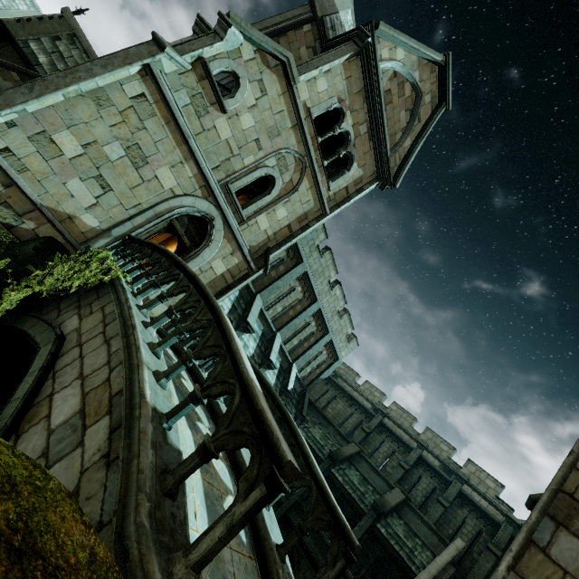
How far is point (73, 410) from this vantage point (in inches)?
140

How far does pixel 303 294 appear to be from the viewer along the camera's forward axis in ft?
60.3

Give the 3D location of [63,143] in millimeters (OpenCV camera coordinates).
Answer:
(-5973, -3866, 7660)

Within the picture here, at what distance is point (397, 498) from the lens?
16.1 meters

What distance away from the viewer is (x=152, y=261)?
697 centimetres

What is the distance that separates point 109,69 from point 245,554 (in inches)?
429

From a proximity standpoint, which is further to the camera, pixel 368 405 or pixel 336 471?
pixel 368 405

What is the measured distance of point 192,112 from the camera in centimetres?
926

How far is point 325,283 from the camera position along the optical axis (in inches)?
744

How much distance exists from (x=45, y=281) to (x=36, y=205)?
2.61m

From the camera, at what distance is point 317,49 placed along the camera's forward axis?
1327cm

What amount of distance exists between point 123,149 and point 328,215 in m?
8.56

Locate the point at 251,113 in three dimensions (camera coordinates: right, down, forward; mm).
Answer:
(-1335, -6259, 10297)

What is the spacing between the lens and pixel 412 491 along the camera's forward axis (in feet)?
63.3

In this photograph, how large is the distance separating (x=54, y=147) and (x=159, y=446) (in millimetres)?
8583

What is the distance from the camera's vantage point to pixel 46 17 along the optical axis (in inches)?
561

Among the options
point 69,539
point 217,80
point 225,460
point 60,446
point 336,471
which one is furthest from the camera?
point 336,471

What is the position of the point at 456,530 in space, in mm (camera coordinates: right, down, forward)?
(10045, 14509, 17422)

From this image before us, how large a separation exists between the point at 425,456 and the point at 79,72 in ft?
86.1

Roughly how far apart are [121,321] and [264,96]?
31.1 ft

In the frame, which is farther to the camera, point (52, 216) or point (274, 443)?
point (52, 216)

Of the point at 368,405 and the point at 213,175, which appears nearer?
the point at 213,175

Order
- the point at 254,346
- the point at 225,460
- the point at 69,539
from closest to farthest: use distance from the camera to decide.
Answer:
the point at 69,539
the point at 225,460
the point at 254,346
